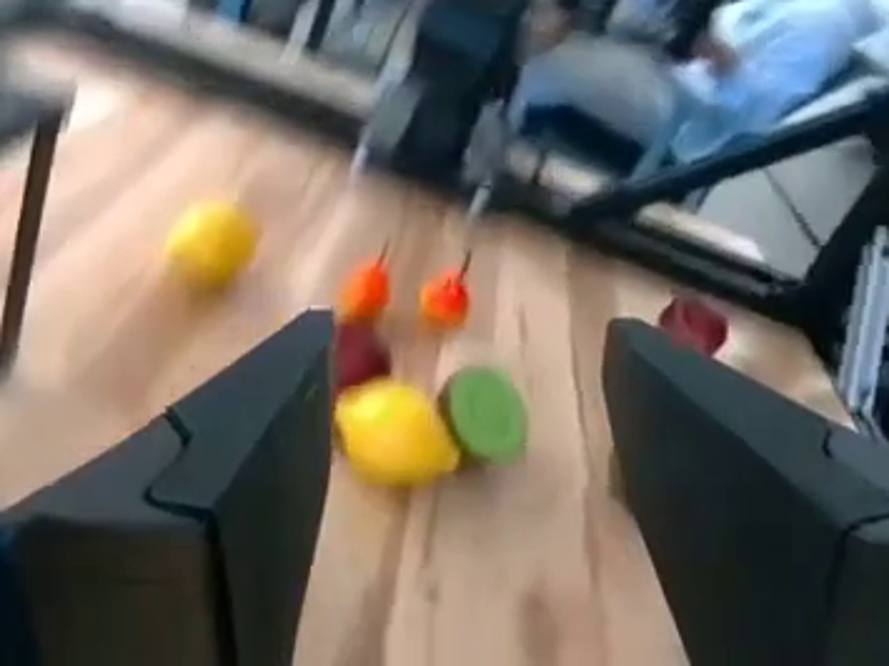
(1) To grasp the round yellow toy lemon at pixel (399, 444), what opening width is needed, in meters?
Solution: 0.047 m or so.
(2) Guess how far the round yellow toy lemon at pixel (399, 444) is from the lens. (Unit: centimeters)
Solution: Approximately 37.6 cm.
